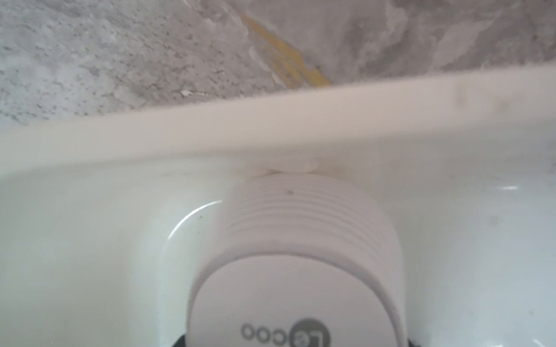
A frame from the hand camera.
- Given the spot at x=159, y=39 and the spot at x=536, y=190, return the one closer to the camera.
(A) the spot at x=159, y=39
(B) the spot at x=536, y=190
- B
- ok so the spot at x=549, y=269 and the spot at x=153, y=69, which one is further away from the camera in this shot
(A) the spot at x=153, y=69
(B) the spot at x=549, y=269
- A
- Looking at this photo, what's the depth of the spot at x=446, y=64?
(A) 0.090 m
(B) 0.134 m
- A
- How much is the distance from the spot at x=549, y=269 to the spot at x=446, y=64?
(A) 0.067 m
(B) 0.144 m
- A
